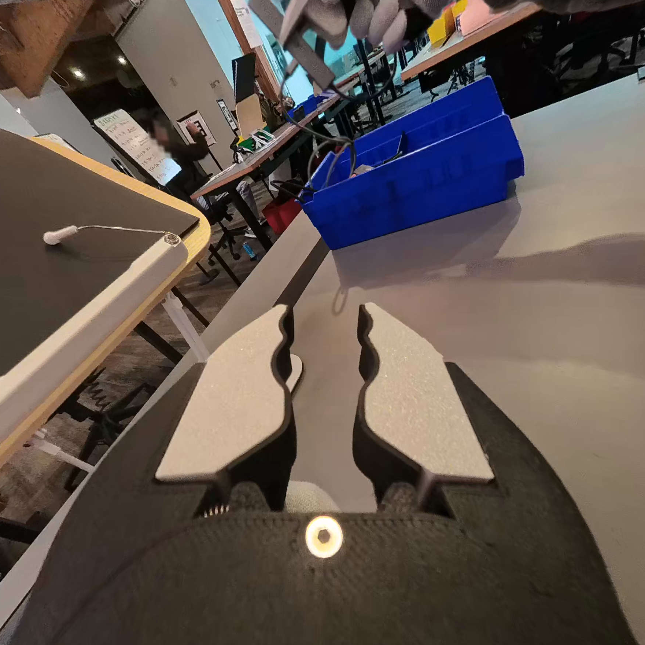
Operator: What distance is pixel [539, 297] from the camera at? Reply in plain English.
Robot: The camera is separated from pixel [539, 297] by 262 millimeters.
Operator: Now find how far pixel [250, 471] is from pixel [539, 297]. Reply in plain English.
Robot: The real-world distance between pixel [539, 297] and pixel [250, 471] is approximately 292 millimeters.
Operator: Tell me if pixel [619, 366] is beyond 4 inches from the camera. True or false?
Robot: true
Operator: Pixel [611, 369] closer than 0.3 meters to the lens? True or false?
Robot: true
